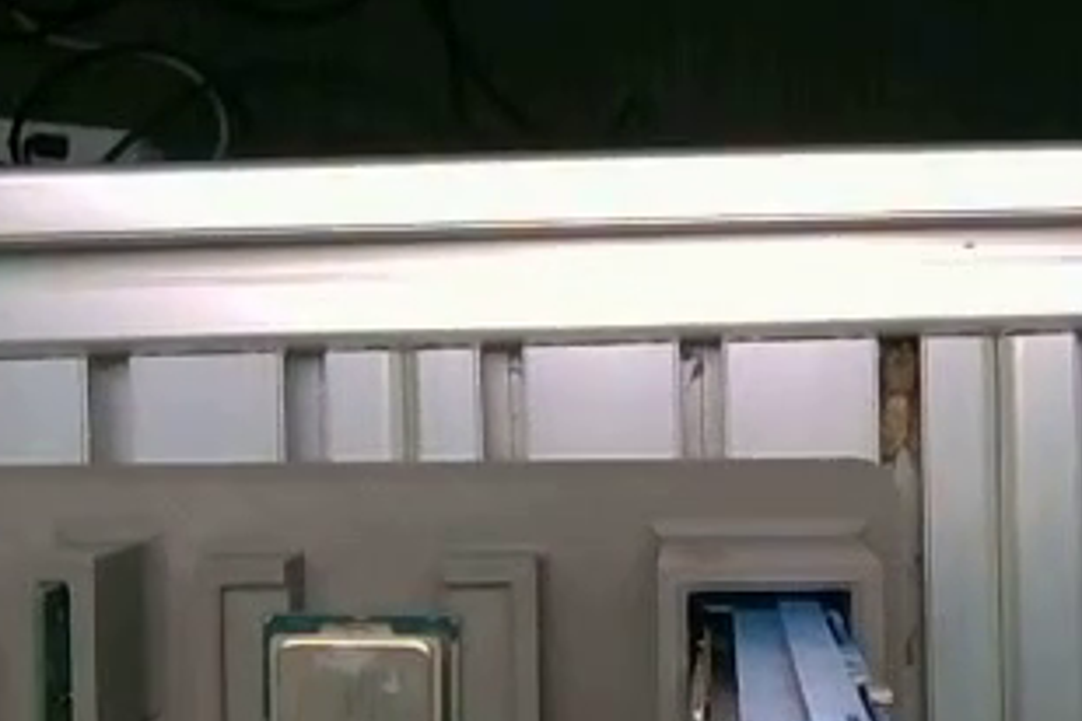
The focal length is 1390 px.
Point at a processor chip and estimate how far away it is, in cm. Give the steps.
Position in the image: (355, 687)
Opposite edges: (267, 715), (453, 715)
Span in the image = 453 - 267 = 186 px
Actual span ≈ 3.5 cm
Distance from the camera = focal length * actual span / span in the image = 1390 * 3.5 / 186 = 26.2 cm
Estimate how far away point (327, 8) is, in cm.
110.2
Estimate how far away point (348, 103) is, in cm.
110.1
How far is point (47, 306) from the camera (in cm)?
27.9
